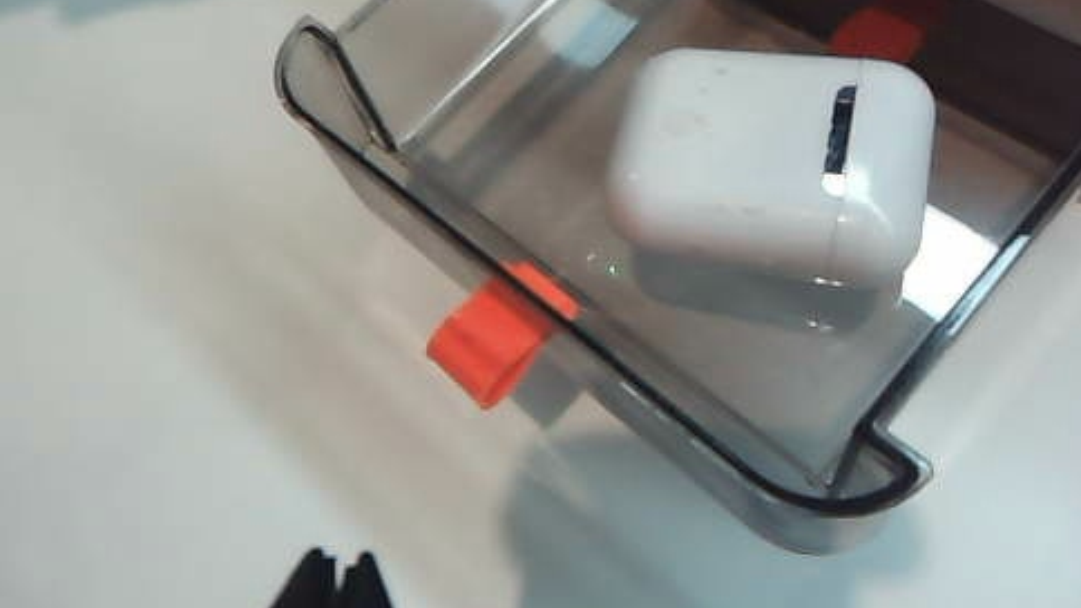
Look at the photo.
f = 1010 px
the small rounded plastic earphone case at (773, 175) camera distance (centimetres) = 18
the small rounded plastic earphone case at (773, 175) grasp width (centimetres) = 5
